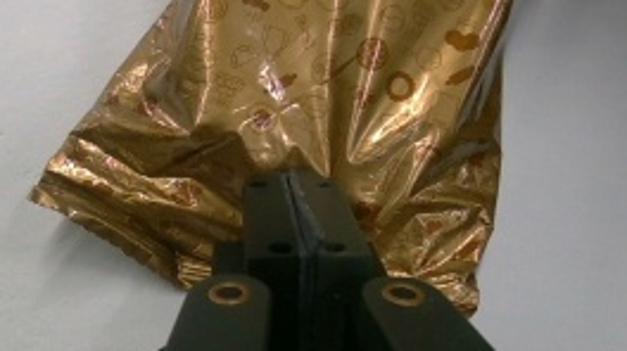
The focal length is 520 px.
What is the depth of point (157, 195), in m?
0.096
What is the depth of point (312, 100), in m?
0.099
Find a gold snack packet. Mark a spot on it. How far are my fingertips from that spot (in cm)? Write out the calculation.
Where the fingertips would meet: pixel (298, 237), depth ≈ 11.2 cm
Gold snack packet: pixel (309, 65), depth ≈ 9.9 cm
Forward = object depth − fingertip depth = 9.9 − 11.2 = -1.3 cm
Right of the fingertips ≈ 0.1 cm
Down from the fingertips ≈ -3.3 cm
Straight-line distance = √(forward² + right² + down²) = √((-1.3)² + 0.1² + (-3.3)²) = 3.5 cm
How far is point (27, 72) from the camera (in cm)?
13.3
